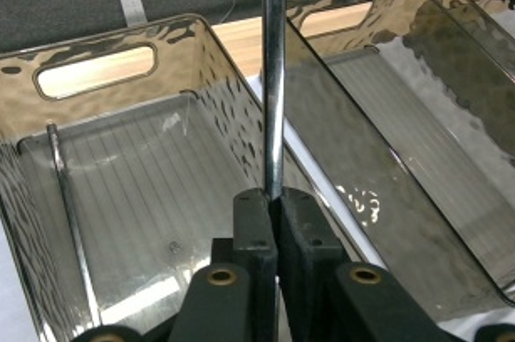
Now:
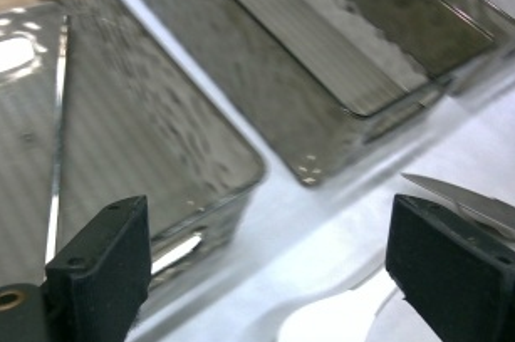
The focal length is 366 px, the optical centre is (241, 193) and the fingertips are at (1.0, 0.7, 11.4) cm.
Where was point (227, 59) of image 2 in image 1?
[361, 186]
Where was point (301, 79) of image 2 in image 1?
[451, 245]
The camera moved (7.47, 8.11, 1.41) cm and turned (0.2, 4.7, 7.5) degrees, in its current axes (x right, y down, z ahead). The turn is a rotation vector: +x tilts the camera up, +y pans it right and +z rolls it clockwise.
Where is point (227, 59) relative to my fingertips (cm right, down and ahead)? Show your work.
Same point in image 1: (361, 186)
Lens distortion: small
Corrected for the turn = (361, 186) rotated by (-0.2, -4.7, -7.5) degrees = (327, 174)
Disparity in y = 174 − 59 = 115 px
Pixels from centre = 174 − 193 = -19 px
Depth = (focal length × move down − pixels from centre × move ahead) ÷ disparity = (366 × 8.11 − (-19) × 1.41) ÷ 115 = (2968.26 − (-26.79)) ÷ 115 = 2995.05 ÷ 115 = 26.0 cm
Right of the camera = (x − centre x) × depth ÷ focal length = (227 − 241) × 26.0 ÷ 366 = -1.0 cm
Down from the camera = (y − centre y) × depth ÷ focal length = (59 − 193) × 26.0 ÷ 366 = -9.5 cm
Offset = (right, down, depth) − fingertips = (-1.0, -9.5, 26.0) − (1.0, 0.7, 11.4) = (-2.0, -10.2, 14.6) cm
If I closed now, would that point be between the fingertips? no
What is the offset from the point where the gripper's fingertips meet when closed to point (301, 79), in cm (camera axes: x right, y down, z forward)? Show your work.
Same point in image 1: (451, 245)
Lens distortion: small
Corrected for the turn = (451, 245) rotated by (-0.2, -4.7, -7.5) degrees = (418, 219)
Disparity in y = 219 − 79 = 140 px
Pixels from centre = 219 − 193 = 26 px
Depth = (focal length × move down − pixels from centre × move ahead) ÷ disparity = (366 × 8.11 − 26 × 1.41) ÷ 140 = (2968.26 − 36.66) ÷ 140 = 2931.6 ÷ 140 = 20.9 cm
Right of the camera = (x − centre x) × depth ÷ focal length = (301 − 241) × 20.9 ÷ 366 = 3.4 cm
Down from the camera = (y − centre y) × depth ÷ focal length = (79 − 193) × 20.9 ÷ 366 = -6.5 cm
Offset = (right, down, depth) − fingertips = (3.4, -6.5, 20.9) − (1.0, 0.7, 11.4) = (2.4, -7.2, 9.5) cm
If I closed now, would that point be between the fingertips? no
